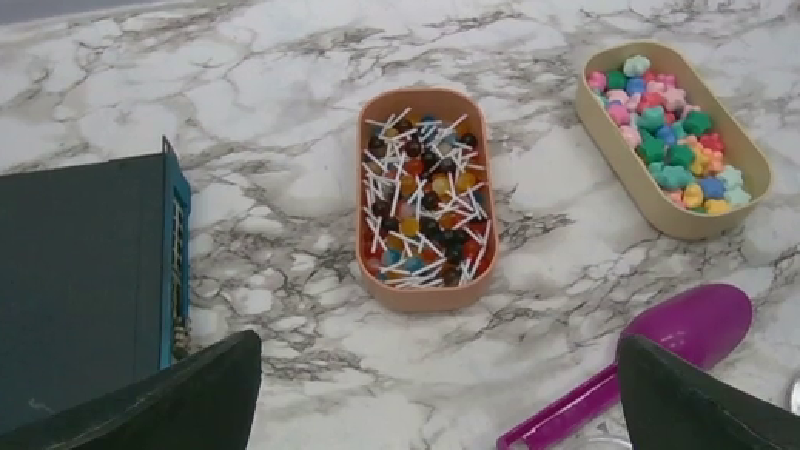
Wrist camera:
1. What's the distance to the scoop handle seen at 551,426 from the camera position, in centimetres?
That's 39.3cm.
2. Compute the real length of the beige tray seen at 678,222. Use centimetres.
I'd say 19.8cm.
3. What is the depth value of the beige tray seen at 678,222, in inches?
18.6in from the camera.
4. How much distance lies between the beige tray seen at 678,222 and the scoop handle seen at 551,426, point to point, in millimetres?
About 195mm, straight-line.
